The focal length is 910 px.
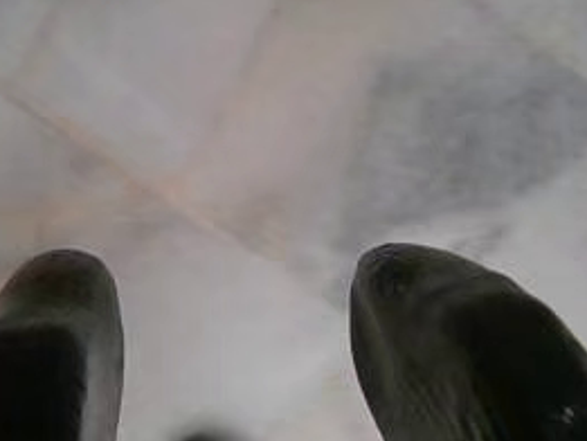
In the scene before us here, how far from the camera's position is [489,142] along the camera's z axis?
0.71 metres

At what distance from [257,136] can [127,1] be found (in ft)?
0.48

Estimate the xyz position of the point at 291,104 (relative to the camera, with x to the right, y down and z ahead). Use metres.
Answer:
(-0.003, -0.088, 0.698)

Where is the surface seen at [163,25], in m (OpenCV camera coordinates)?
(-0.101, -0.150, 0.694)

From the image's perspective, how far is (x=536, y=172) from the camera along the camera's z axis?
71.7cm

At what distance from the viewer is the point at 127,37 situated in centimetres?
68.9

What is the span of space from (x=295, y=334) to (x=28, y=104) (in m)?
0.26

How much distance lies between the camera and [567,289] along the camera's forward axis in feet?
2.32

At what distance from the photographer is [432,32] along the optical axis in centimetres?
72.3

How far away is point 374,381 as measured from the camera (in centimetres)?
9.8

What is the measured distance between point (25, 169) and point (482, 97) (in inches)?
13.77

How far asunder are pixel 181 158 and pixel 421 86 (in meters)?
0.19

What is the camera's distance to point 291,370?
0.67m

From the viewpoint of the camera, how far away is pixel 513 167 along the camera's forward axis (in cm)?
71.5

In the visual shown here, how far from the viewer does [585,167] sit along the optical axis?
723 mm

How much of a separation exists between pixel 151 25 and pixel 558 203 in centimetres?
33.3

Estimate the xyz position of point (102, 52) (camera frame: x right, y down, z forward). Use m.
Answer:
(-0.147, -0.129, 0.684)
